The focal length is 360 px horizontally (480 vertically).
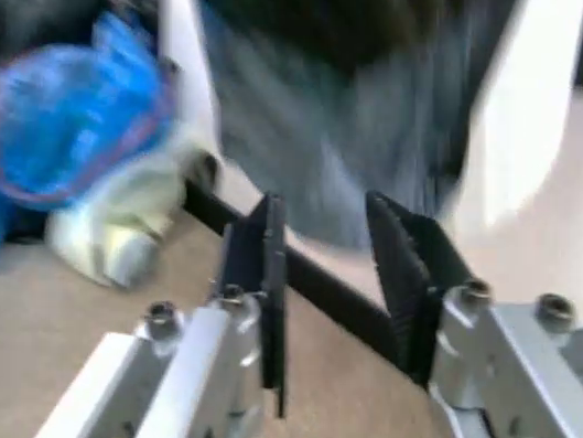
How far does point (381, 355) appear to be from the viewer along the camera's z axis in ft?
1.664

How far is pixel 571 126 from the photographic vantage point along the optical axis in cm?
34.4

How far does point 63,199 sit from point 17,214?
8.8 cm

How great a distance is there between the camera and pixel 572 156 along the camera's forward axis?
0.347 metres

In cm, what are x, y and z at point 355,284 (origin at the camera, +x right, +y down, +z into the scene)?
(9.2, 7.1, 52.5)

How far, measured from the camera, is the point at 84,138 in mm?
526

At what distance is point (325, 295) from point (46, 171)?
1.428ft

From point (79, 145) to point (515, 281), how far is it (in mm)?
589

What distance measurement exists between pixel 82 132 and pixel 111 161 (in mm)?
51

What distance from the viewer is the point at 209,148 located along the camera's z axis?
69.6 centimetres

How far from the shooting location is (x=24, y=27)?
2.025 feet

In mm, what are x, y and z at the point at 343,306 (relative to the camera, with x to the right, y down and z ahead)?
(76, 97, 538)

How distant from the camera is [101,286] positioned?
51.8 centimetres

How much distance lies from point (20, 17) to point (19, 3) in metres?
0.018

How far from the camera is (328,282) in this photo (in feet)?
1.811

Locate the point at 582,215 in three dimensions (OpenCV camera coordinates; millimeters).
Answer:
(280, -2, 350)

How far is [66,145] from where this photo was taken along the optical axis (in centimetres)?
52.3
